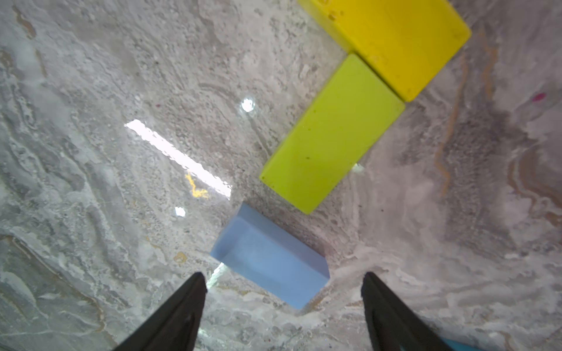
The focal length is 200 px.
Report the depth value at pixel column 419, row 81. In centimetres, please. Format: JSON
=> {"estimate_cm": 7.5}
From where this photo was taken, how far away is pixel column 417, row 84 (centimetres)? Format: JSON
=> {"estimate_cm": 7.6}
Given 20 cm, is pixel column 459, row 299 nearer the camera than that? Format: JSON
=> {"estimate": true}
